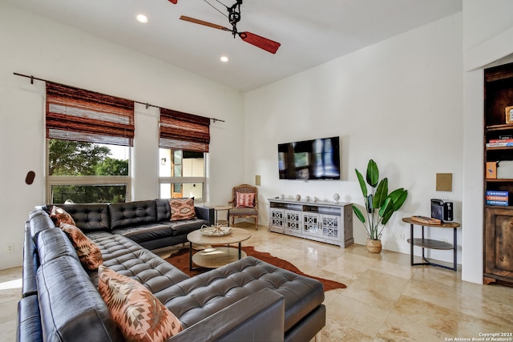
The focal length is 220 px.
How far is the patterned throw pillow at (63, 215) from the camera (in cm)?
242.2
